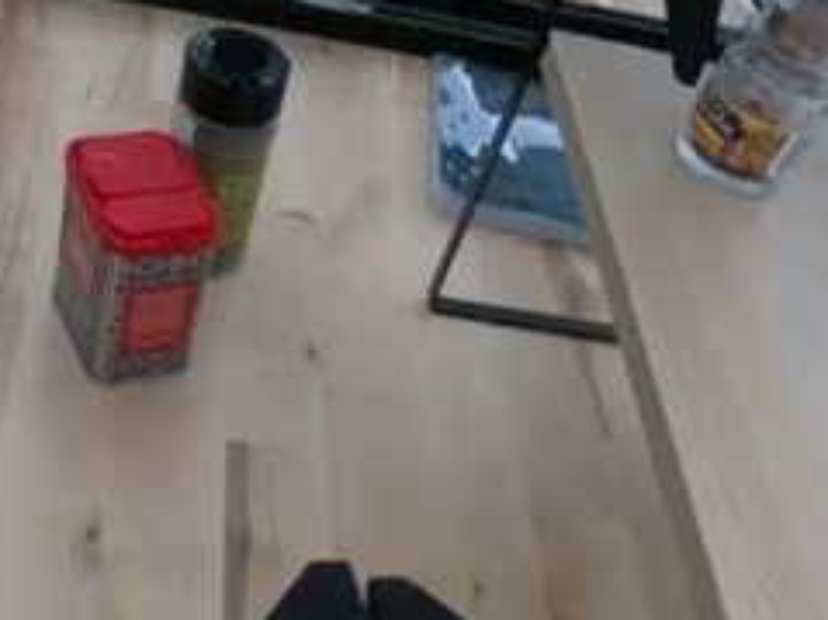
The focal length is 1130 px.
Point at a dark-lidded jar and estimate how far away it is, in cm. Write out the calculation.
Position in the image: (233, 77)
Endpoints: (181, 139), (265, 160)
Apparent size = sqrt((265 - 181)^2 + (160 - 139)^2) = 87 px
Actual size: about 3.7 cm
Distance = focal length * actual size / apparent size = 1130 * 3.7 / 87 = 48.1 cm
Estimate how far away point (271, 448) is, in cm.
47.0
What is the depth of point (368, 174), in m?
0.608
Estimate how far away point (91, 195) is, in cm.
42.7
